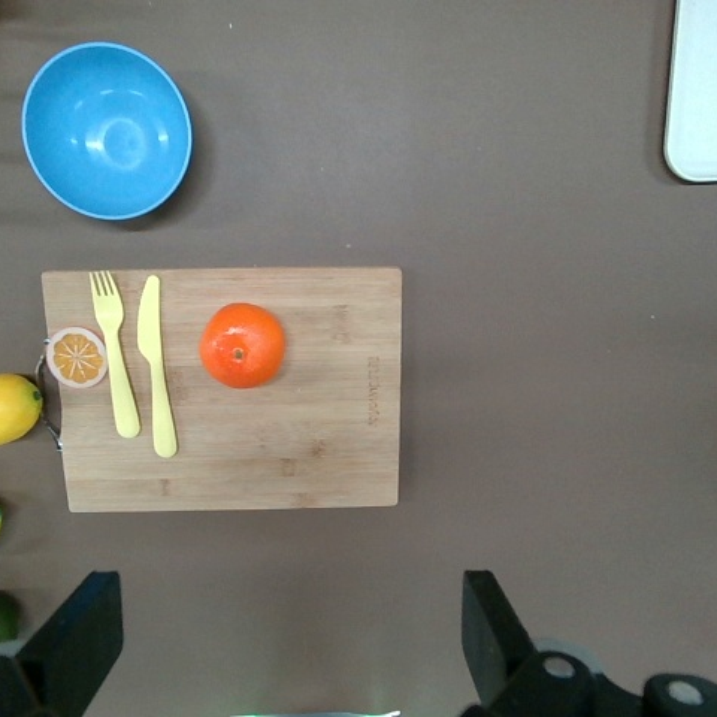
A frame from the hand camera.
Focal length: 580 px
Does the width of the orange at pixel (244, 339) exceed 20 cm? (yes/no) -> No.
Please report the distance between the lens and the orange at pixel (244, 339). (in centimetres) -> 49.0 cm.
